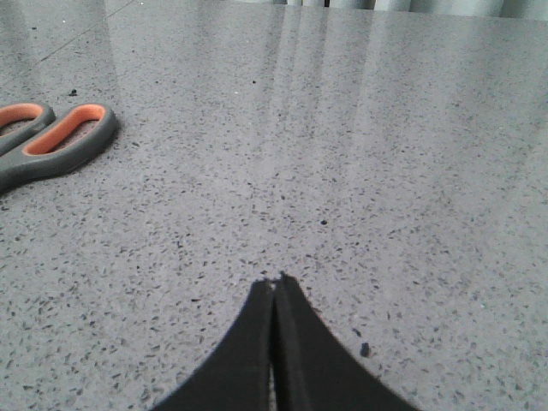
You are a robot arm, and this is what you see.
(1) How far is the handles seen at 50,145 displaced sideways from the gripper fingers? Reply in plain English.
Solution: Lining my fingers up with the handles seen at 50,145 takes a sideways move of 13.0 cm left.
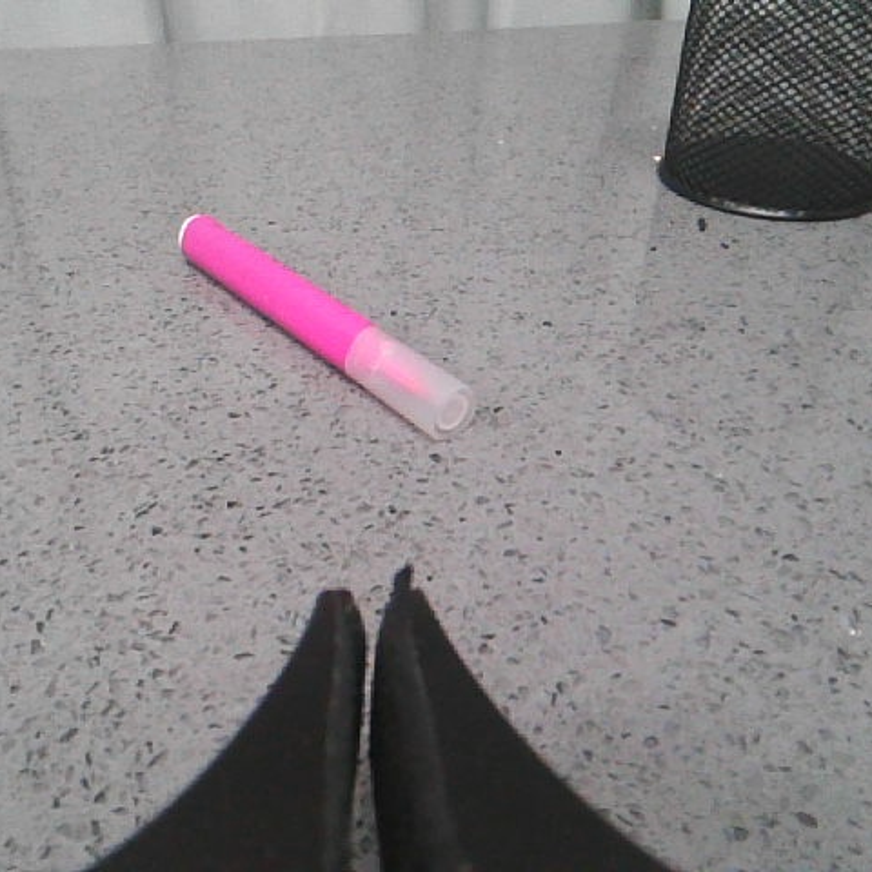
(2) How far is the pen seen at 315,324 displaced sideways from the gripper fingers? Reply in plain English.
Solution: Lining my fingers up with the pen seen at 315,324 takes a sideways move of 1.3 cm left.
